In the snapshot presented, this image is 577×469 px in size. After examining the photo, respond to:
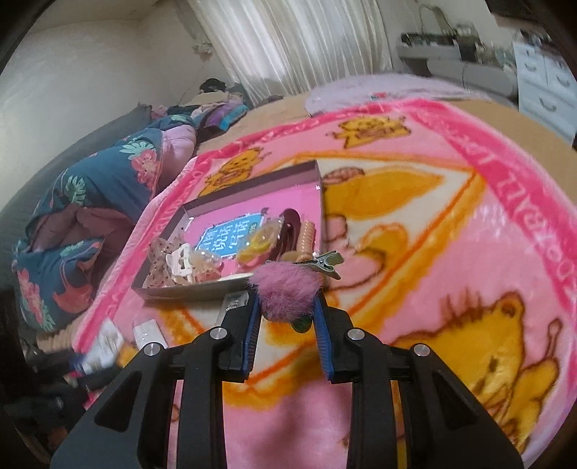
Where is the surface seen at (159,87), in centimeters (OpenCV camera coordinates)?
(-152.5, -179.3, 187.7)

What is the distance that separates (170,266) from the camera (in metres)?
0.283

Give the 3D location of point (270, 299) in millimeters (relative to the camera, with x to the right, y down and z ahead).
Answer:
(-8, 32, 111)

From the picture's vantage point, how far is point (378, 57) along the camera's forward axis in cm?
180.9

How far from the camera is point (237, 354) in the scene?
73mm

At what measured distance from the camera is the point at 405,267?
195 mm

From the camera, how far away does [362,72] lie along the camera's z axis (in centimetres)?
199.4

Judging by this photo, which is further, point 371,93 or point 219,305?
point 371,93

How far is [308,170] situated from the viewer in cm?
36.5

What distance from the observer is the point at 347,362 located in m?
0.069

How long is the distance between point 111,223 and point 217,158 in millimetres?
421

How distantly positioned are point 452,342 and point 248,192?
0.385 metres

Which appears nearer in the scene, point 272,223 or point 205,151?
point 272,223

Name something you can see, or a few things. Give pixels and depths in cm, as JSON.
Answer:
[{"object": "fluffy pink pom-pom hair clip", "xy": [288, 292], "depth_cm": 11.0}]

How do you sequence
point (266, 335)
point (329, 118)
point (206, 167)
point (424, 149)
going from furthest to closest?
1. point (206, 167)
2. point (329, 118)
3. point (424, 149)
4. point (266, 335)

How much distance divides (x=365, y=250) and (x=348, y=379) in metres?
0.181

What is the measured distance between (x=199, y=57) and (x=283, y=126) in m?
2.457

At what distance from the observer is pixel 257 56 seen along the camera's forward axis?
194.6 cm
